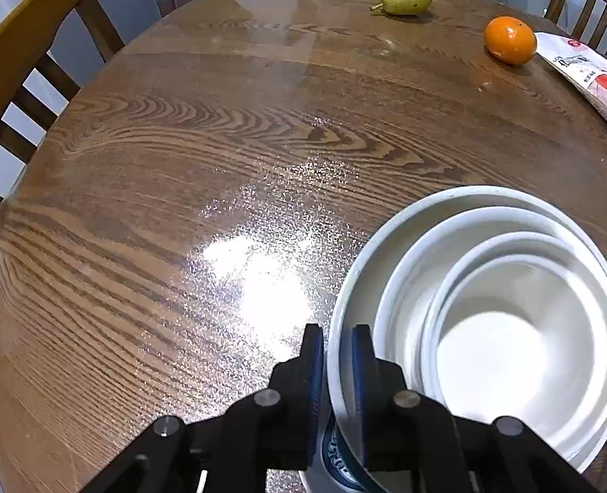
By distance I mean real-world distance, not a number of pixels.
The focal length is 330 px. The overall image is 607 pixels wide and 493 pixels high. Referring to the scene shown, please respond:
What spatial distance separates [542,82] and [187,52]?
1.279ft

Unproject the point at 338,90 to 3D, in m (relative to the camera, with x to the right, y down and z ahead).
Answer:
(0.026, -0.130, 0.251)

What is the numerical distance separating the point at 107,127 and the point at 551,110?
435 millimetres

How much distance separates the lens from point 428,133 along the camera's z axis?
0.23 metres

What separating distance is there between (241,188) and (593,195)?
0.29 meters

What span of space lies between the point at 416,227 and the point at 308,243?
88 millimetres

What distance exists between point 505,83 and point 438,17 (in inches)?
5.32

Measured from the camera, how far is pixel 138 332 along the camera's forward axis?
7.14 inches

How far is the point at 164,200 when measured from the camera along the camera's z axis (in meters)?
0.22

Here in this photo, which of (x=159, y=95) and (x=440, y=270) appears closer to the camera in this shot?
(x=440, y=270)

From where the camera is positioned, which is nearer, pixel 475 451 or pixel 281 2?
pixel 475 451

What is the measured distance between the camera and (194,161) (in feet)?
0.75

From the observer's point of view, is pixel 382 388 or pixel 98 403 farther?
pixel 98 403

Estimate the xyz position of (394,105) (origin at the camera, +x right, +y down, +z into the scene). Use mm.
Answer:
(71, -115, 242)

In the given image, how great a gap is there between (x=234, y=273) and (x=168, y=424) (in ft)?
0.42

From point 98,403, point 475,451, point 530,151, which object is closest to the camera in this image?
point 475,451

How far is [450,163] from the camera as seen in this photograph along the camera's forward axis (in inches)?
8.54

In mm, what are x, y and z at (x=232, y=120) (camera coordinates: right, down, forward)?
(-57, -99, 243)

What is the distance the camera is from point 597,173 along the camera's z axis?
0.21m

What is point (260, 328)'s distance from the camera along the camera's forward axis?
179 millimetres

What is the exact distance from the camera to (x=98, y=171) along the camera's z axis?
23.5cm

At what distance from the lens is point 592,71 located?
22.7cm

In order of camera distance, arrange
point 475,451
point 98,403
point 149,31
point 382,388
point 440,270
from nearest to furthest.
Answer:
1. point 475,451
2. point 382,388
3. point 440,270
4. point 98,403
5. point 149,31
